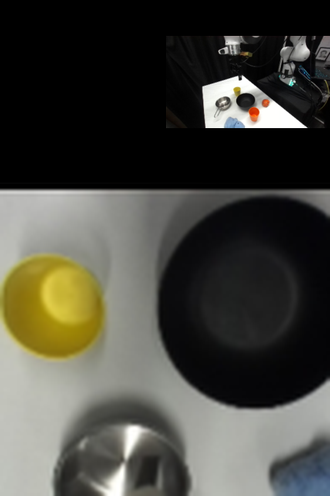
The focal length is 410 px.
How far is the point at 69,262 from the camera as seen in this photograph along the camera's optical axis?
0.32 meters

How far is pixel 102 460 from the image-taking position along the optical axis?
416 mm

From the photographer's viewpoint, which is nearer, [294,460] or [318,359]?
[318,359]

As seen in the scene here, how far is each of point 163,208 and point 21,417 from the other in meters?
0.25

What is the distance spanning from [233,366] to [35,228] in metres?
0.22

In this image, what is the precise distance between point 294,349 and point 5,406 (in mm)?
295

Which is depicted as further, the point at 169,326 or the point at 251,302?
the point at 251,302

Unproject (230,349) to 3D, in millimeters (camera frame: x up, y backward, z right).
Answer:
(-19, -407, 66)

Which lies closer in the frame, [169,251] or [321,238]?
[321,238]

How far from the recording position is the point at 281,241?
15.03 inches

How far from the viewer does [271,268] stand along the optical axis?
0.40 metres

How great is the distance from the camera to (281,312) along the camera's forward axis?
0.40 m

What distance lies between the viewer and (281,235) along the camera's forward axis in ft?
1.23

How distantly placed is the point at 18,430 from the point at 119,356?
13.3 cm

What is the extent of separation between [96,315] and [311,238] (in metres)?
0.20

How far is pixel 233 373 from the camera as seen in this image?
15.54 inches

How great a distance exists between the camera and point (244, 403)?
14.18 inches

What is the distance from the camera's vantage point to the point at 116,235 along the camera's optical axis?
39.1 centimetres

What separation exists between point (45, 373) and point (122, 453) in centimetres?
11.3

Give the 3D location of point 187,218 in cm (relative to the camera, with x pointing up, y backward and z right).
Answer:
(9.9, -39.0, 2.0)

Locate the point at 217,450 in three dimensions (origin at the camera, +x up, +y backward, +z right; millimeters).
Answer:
(-131, -430, 57)
